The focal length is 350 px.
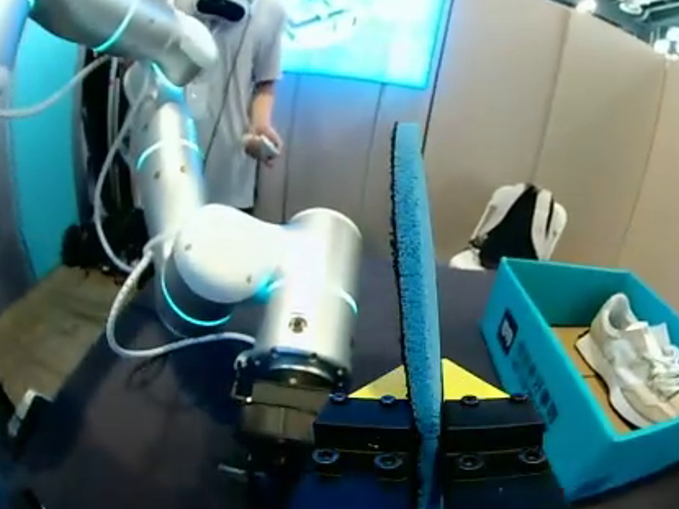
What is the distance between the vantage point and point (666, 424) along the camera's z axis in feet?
0.613

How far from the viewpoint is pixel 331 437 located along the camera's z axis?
0.082 metres

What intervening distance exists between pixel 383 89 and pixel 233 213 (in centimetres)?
155.3

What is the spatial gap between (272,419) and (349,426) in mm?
175

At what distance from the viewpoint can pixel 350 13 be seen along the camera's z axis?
4.294 ft

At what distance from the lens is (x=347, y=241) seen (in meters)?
0.387

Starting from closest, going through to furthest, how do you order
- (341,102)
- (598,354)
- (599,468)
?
1. (599,468)
2. (598,354)
3. (341,102)

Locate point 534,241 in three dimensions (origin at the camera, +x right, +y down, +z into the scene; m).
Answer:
(0.874, -0.054, 1.382)

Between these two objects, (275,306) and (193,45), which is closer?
(275,306)

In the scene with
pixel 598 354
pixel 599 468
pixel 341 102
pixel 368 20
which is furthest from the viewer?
pixel 341 102

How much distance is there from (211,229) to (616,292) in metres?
0.689

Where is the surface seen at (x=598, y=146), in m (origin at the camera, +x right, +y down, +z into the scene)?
(1.442, -0.624, 1.489)

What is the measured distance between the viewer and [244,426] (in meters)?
0.228

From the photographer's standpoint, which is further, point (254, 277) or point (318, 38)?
point (318, 38)

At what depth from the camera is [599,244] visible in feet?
5.705

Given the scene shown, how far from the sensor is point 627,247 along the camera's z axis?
5.558ft

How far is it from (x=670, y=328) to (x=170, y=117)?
849 mm

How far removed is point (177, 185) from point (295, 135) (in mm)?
1525

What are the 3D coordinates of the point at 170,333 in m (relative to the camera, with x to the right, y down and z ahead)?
(-0.282, 0.126, 0.506)

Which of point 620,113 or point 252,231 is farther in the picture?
point 620,113

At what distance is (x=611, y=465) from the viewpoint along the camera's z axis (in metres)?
0.212

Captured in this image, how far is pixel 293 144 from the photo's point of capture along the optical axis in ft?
6.034

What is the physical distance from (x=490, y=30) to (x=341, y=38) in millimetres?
775
